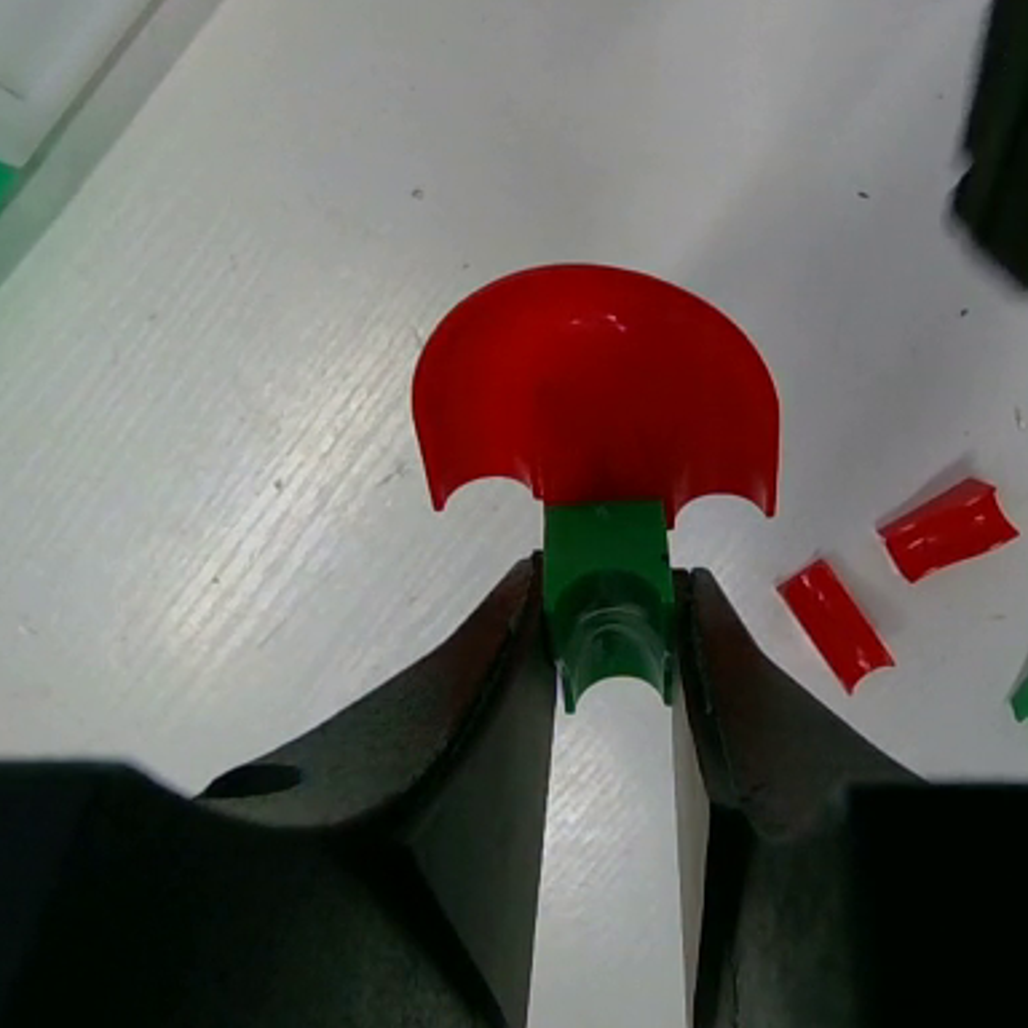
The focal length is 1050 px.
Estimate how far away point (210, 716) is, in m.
0.293
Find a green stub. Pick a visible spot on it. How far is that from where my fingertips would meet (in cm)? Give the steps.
Where the fingertips would meet: pixel (615, 584), depth: about 14.9 cm
Green stub: pixel (603, 552), depth: about 13.2 cm
Ahead = object depth - fingertip depth = 13.2 - 14.9 = -1.7 cm
Right of the fingertips: about -0.1 cm
Down from the fingertips: about -0.6 cm
Straight-line distance = sqrt(ahead^2 + right^2 + down^2) = sqrt((-1.7)^2 + (-0.1)^2 + (-0.6)^2) = 1.8 cm
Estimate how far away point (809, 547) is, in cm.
30.0
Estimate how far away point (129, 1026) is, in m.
0.030
